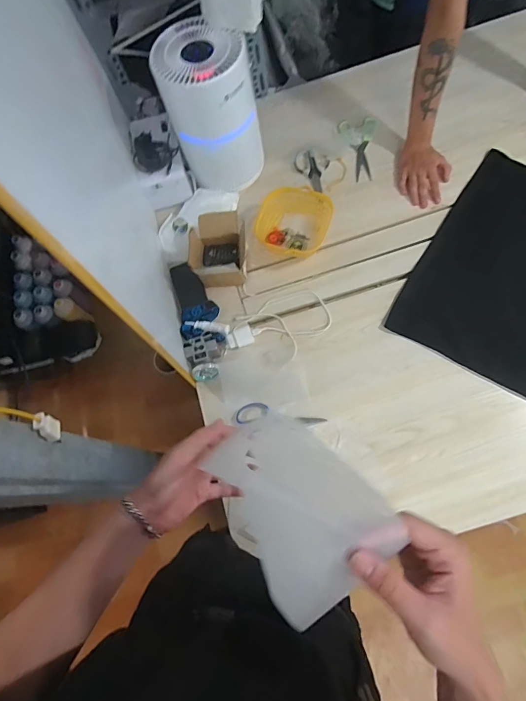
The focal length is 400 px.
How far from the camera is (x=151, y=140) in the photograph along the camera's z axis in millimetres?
969

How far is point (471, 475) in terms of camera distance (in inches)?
30.55

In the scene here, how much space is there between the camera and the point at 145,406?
5.184 feet

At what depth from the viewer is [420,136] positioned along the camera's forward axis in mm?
959

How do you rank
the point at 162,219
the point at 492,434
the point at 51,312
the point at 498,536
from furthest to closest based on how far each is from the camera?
the point at 51,312 > the point at 498,536 > the point at 162,219 > the point at 492,434

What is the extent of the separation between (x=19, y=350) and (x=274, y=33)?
4.848 feet

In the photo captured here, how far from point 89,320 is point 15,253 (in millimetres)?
401

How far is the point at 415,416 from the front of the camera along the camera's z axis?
2.645ft

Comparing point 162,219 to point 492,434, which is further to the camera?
point 162,219

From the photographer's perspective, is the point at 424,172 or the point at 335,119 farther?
the point at 335,119

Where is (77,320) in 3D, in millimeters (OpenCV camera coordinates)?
(-831, -137, 1782)

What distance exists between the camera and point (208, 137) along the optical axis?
910 mm

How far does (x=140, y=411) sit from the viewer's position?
1.576 m

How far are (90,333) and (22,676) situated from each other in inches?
65.73

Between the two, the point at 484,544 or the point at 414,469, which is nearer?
the point at 414,469

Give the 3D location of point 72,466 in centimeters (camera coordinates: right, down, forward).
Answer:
(-29.3, 17.9, 61.2)

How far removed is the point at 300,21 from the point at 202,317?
80.69 inches

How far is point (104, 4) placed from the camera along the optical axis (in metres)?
0.897

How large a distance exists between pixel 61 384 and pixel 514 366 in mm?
1630

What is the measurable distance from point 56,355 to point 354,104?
1.596 meters

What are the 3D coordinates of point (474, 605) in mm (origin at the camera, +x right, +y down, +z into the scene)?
(790, 953, 1472)

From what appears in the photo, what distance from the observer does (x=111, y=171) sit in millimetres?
811

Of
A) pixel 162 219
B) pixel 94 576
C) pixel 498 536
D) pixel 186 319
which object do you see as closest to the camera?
pixel 94 576
